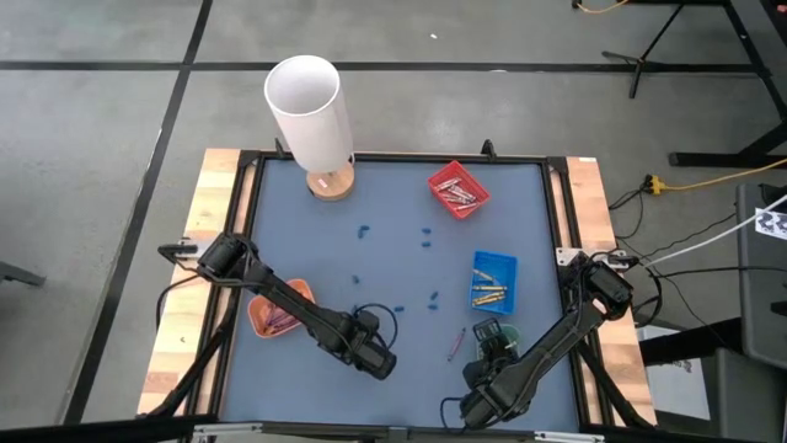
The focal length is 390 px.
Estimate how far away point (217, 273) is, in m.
0.675
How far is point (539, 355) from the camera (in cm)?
64.0
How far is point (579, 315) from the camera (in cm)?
62.6
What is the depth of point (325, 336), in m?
0.717
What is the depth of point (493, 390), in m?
0.648
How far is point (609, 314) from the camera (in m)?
0.636
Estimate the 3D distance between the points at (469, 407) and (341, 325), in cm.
28.1
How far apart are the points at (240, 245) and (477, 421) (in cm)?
53.2
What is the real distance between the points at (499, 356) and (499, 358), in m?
0.013
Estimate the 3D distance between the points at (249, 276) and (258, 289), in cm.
2.9
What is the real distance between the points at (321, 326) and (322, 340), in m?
0.024
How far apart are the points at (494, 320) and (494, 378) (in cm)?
18.3
